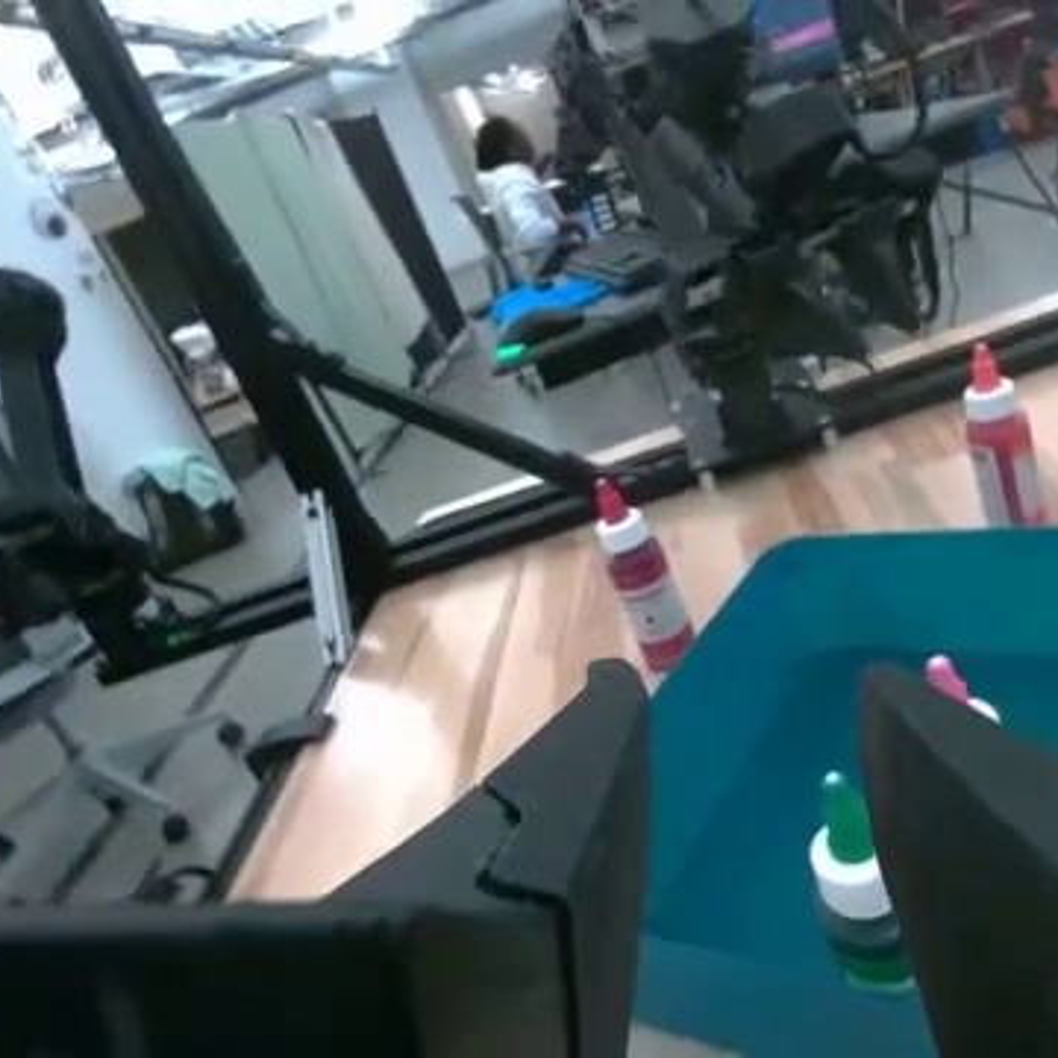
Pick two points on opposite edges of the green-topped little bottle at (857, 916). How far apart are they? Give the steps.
True size ≈ 6.2 cm
Endpoints: (823, 785), (877, 990)
Size in the image = √((877 − 823)² + (990 − 785)²) = 212 px
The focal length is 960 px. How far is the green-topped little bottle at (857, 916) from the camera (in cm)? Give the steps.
Depth = focal length × true size ÷ size in the image = 960 × 6.2 ÷ 212 = 28.1 cm
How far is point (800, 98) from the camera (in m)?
0.509
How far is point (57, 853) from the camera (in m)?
2.441
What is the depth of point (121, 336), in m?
4.218
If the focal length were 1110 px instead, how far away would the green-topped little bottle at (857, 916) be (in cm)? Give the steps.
Depth = focal length × true size ÷ size in the image = 1110 × 6.2 ÷ 212 = 32.5 cm
